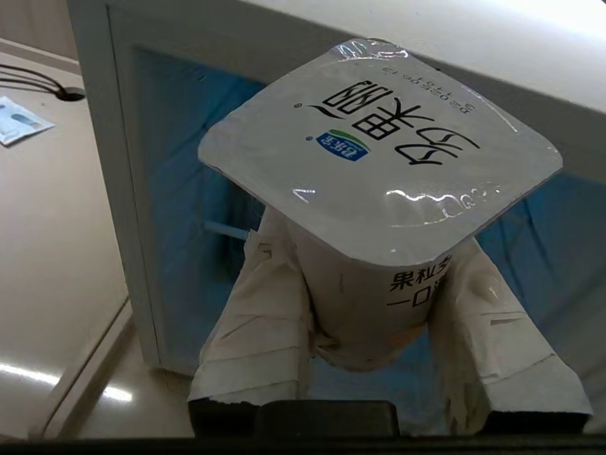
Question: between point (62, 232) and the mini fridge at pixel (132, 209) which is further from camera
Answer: It would be point (62, 232).

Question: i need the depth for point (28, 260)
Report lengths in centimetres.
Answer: 62.5 centimetres.

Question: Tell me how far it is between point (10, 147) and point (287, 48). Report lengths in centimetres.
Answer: Just about 78.2 centimetres.

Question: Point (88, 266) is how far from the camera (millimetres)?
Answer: Close to 636 millimetres.

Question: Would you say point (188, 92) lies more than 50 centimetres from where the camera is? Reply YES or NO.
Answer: NO

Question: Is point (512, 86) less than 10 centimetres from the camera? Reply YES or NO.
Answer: NO

